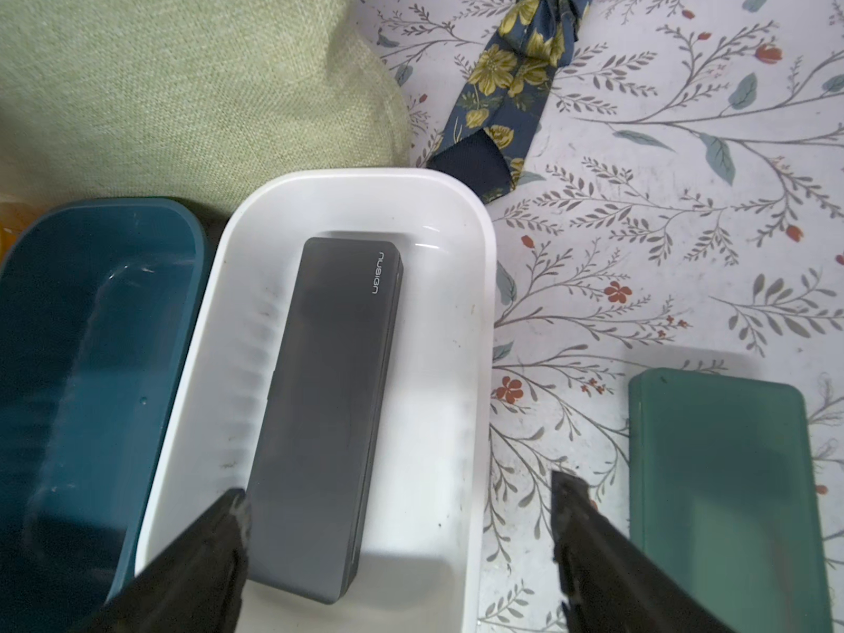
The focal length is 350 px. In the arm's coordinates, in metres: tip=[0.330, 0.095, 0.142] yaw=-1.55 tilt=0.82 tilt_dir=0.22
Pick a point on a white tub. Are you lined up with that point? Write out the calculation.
White tub: at (412, 590)
Where the gripper would land, going straight down: (444, 475)
Error right in the image ≈ -0.020 m
Error up in the image ≈ -0.057 m
Image right, in the arm's axes = (cos(yaw), sin(yaw)) = (cos(-1.55), sin(-1.55)) = (0.021, -1.000)
Image up, in the arm's axes = (-sin(yaw), cos(yaw)) = (1.000, 0.021)
Move = error right × image right + error up × image up = -0.020 × (0.021, -1.000) + (-0.057) × (1.000, 0.021) = (-0.057, 0.019) m
Goal = tip + move = (0.330, 0.095) + (-0.057, 0.019) = (0.273, 0.114) m
Length of the move = √((-0.057)² + 0.019²) = 0.060 m
Lined up (within 0.02 m)? 0.060 ≥ 0.02, so no
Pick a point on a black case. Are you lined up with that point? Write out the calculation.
Black case: at (310, 473)
Where the gripper would land, going straight down: (444, 475)
Error right in the image ≈ -0.076 m
Error up in the image ≈ 0.001 m
Image right, in the arm's axes = (cos(yaw), sin(yaw)) = (cos(-1.55), sin(-1.55)) = (0.021, -1.000)
Image up, in the arm's axes = (-sin(yaw), cos(yaw)) = (1.000, 0.021)
Move = error right × image right + error up × image up = -0.076 × (0.021, -1.000) + 0.001 × (1.000, 0.021) = (-0.001, 0.076) m
Goal = tip + move = (0.330, 0.095) + (-0.001, 0.076) = (0.329, 0.171) m
Length of the move = √((-0.001)² + 0.076²) = 0.076 m
Lined up (within 0.02 m)? 0.076 ≥ 0.02, so no
